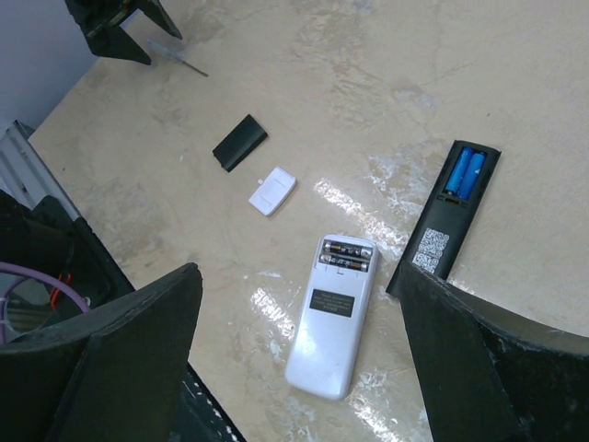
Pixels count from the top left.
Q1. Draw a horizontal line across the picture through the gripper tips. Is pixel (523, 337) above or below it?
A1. In the picture, pixel (523, 337) is below the gripper tips.

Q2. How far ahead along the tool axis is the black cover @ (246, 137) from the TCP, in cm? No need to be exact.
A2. About 25 cm along the axis.

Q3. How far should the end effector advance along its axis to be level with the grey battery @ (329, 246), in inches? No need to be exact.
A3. Estimated 4 in.

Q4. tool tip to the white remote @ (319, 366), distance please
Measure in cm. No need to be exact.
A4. 17 cm in a straight line.

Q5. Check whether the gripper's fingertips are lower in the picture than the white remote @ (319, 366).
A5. No.

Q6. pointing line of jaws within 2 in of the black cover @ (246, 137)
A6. No.

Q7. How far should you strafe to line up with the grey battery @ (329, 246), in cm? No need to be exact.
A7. 3 cm right, roughly.

